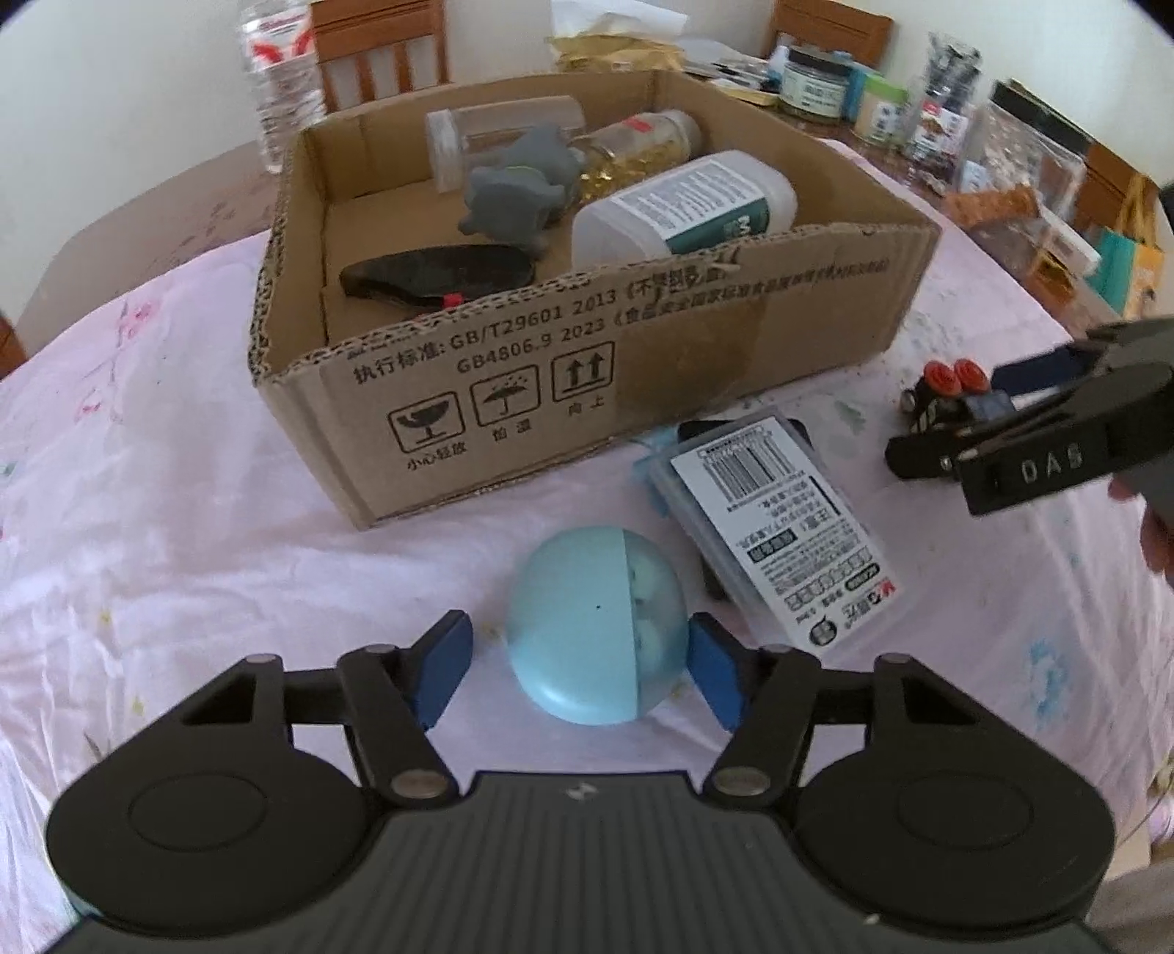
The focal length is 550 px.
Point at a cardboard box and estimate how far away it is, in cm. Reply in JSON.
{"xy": [660, 330], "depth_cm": 15.7}
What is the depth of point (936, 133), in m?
0.37
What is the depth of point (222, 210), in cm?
33.2
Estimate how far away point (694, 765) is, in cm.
13.9
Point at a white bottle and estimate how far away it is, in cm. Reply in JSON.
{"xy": [682, 201], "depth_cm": 16.1}
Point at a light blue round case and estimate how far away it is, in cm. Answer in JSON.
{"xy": [599, 624], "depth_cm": 13.7}
